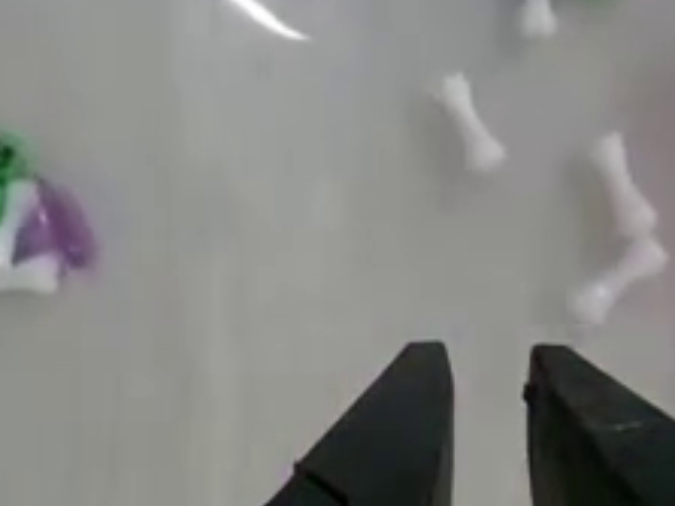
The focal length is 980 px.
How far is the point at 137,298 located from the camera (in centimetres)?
23.1

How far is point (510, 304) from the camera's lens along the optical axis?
0.717 ft

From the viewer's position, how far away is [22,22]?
0.861 feet

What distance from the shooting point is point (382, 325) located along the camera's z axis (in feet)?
0.72

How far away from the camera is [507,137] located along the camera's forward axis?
233 mm

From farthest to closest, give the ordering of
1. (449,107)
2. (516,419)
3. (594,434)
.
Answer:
(449,107) → (516,419) → (594,434)

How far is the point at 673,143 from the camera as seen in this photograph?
227mm

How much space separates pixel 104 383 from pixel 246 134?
6.7cm

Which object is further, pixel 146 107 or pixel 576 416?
pixel 146 107

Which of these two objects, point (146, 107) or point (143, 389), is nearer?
point (143, 389)

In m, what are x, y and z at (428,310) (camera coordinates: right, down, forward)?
(0.021, 0.013, 0.221)

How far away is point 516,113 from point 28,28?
0.420 ft

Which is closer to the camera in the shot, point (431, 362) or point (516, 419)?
point (431, 362)

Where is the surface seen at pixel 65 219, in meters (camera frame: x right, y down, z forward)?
(-0.063, -0.008, 0.237)

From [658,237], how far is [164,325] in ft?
0.37

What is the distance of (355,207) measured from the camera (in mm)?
232

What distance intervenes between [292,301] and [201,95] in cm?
5.9

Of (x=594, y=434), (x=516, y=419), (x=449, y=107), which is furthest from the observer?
(x=449, y=107)

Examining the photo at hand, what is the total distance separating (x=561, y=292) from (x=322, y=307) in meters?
0.05

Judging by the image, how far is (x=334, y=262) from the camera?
22.8 centimetres

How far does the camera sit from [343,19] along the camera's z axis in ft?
0.82

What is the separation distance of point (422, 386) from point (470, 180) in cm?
14.3

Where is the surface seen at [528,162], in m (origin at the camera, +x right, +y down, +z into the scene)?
(0.045, -0.022, 0.230)
